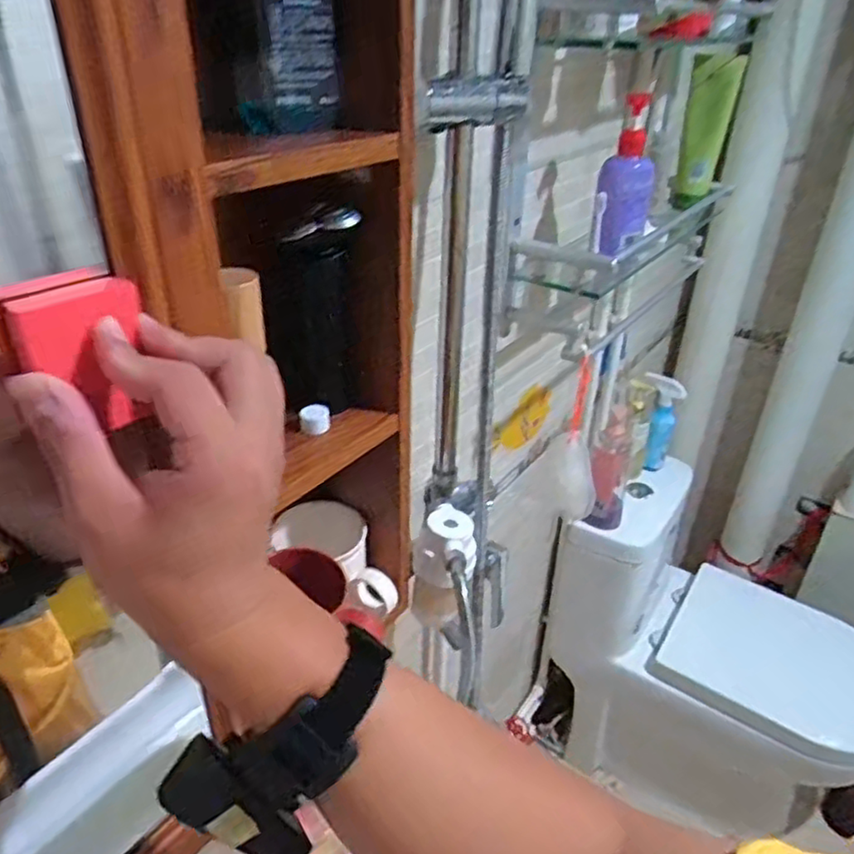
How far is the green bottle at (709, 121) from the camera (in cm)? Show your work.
Edge pixels: (724, 53), (682, 208)
Actual span ≈ 24.1 cm
Apparent span = √((724 - 682)² + (208 - 53)²) = 161 px
Focal length ≈ 670 px
Depth = focal length × actual span / apparent span = 670 × 24.1 / 161 = 100.3 cm
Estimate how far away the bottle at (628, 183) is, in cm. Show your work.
Edge pixels: (630, 93), (615, 256)
Actual span ≈ 19.7 cm
Apparent span = √((630 - 615)² + (256 - 93)²) = 164 px
Depth = focal length × actual span / apparent span = 670 × 19.7 / 164 = 80.5 cm
